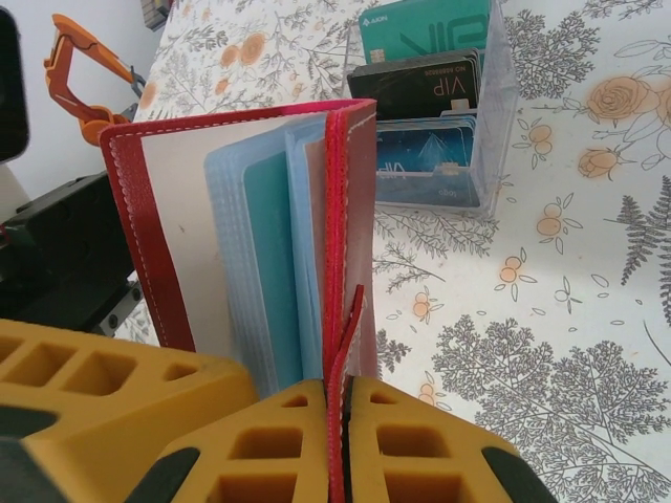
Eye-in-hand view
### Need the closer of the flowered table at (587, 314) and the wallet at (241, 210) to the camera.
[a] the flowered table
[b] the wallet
b

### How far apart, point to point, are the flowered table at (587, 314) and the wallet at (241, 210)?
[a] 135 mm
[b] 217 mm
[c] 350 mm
b

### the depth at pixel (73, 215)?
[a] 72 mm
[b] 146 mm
b

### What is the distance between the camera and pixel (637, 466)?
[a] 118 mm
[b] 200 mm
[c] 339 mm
b

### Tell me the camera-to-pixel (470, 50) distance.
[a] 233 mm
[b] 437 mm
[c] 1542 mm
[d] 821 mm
a

